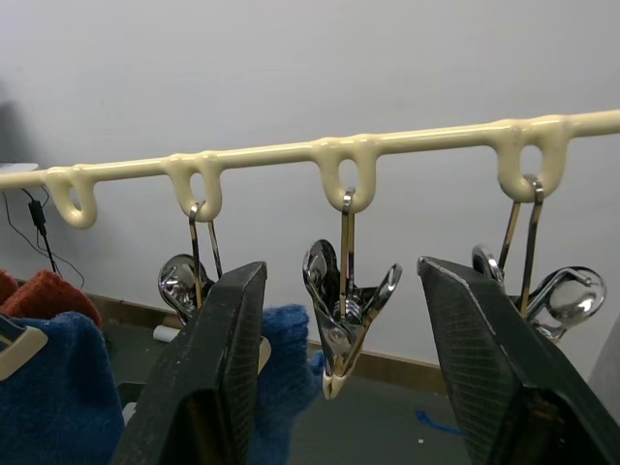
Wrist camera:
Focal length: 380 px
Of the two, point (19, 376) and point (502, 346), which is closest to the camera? point (502, 346)
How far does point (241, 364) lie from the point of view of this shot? 7.3 centimetres
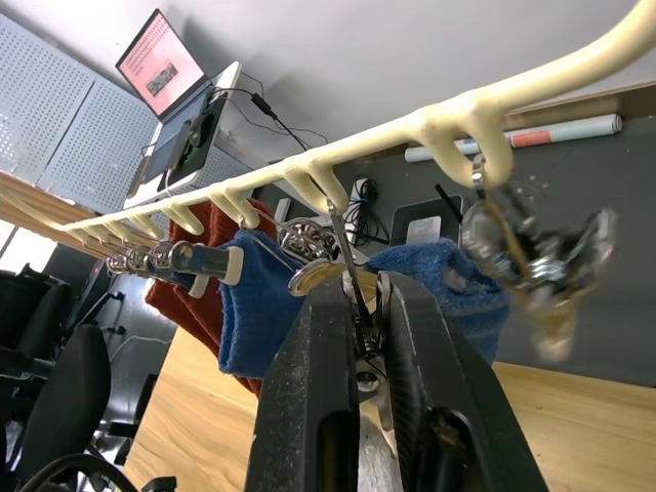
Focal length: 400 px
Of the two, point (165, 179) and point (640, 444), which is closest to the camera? point (640, 444)
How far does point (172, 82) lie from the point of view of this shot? 142.6 centimetres
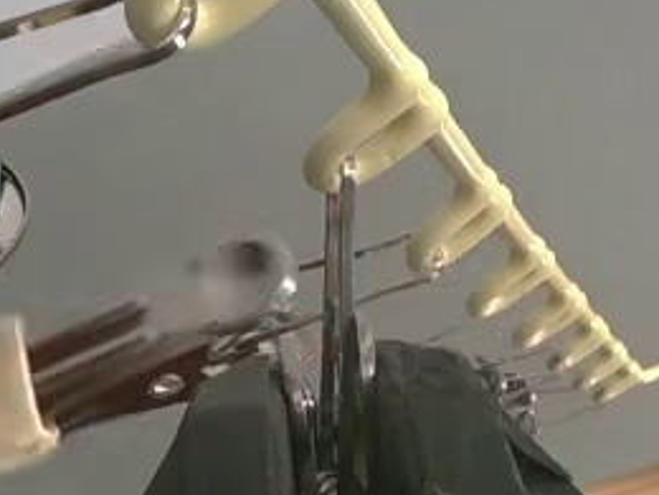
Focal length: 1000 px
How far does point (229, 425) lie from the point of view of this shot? 8.4 centimetres
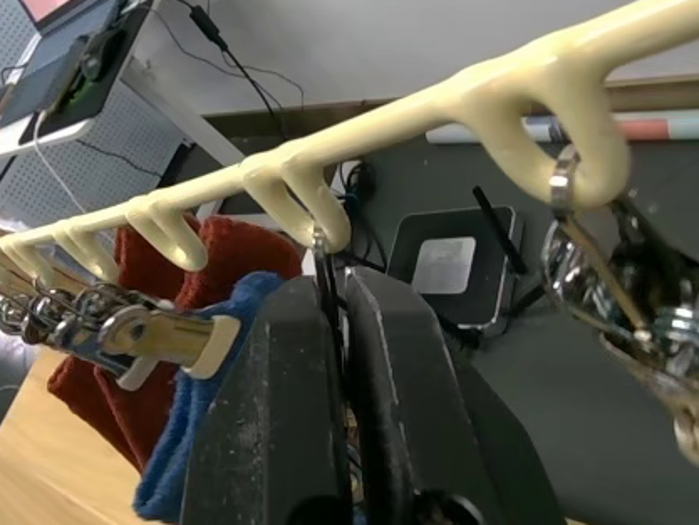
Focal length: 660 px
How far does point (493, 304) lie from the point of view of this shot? 115.6 centimetres
